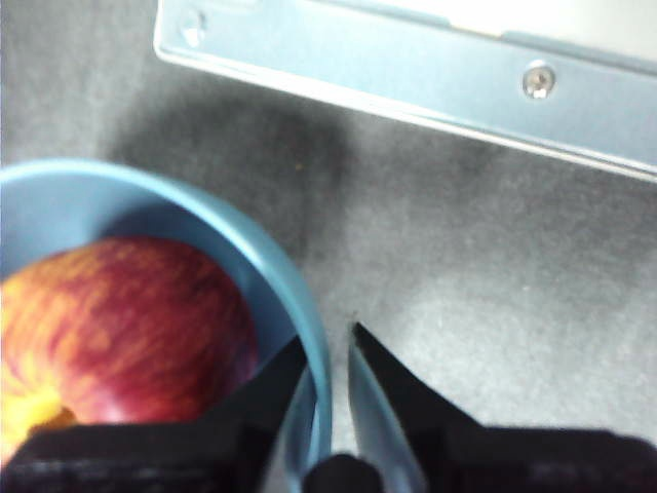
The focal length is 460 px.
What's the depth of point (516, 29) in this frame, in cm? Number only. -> 11.3
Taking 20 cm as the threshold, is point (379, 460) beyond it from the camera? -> no
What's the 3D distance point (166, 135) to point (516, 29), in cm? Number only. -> 10.9
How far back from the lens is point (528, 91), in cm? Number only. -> 11.3
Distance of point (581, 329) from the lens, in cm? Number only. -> 14.7
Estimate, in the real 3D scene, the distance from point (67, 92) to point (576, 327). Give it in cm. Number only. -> 18.3
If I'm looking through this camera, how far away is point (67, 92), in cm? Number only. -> 15.6
